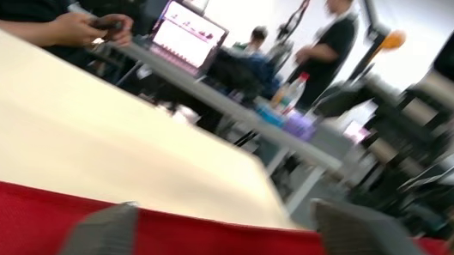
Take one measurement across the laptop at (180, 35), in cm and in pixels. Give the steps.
True size ≈ 26.3 cm
Edges: (157, 22), (216, 56)
Size in the image = √((216 - 157)² + (56 - 22)²) = 68 px
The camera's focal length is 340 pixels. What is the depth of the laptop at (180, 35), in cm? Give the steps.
Distance from the camera = focal length × true size / size in the image = 340 × 26.3 / 68 = 131.5 cm
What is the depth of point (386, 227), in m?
0.075
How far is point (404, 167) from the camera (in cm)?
25.1
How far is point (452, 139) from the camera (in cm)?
23.3
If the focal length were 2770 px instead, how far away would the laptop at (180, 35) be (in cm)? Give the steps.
Distance from the camera = focal length × true size / size in the image = 2770 × 26.3 / 68 = 1071.3 cm
